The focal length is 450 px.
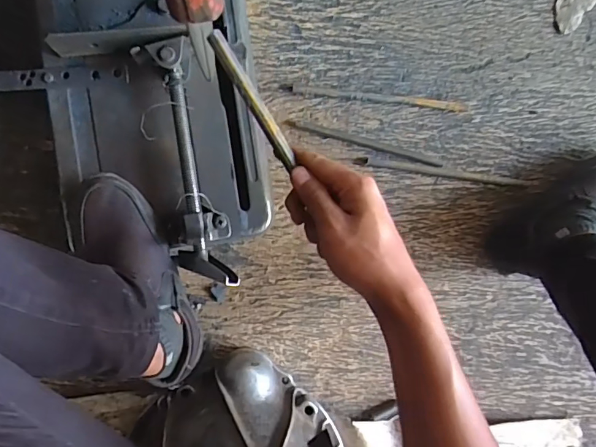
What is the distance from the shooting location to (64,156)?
55.9 centimetres

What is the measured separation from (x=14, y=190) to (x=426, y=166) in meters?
0.575

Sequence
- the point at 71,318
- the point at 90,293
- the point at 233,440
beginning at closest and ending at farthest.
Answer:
the point at 71,318 < the point at 90,293 < the point at 233,440

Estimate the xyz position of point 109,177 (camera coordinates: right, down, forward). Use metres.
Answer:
(-0.213, -0.052, 0.512)

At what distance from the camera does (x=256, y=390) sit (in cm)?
58.0

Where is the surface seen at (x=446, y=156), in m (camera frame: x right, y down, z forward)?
(0.219, -0.099, 0.668)

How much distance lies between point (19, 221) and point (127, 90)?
0.237 meters

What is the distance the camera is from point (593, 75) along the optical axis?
2.257 feet

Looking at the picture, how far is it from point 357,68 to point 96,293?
46.4 cm

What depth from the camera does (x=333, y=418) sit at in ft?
2.119

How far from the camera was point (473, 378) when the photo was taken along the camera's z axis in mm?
672

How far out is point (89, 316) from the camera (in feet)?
1.286

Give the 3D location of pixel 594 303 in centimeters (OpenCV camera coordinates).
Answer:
(30.9, 8.3, 47.2)

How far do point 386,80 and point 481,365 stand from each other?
44.2cm

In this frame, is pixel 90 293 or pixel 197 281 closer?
pixel 90 293

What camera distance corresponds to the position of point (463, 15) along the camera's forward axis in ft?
2.200

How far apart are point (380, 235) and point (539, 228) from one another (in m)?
0.368

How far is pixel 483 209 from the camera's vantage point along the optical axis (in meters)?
0.672

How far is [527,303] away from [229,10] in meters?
0.587

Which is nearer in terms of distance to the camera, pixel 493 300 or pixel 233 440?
pixel 233 440

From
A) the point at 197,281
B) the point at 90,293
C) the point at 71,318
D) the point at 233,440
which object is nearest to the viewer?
the point at 71,318

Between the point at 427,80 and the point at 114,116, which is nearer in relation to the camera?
the point at 114,116

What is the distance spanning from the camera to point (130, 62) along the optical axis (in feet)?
1.821
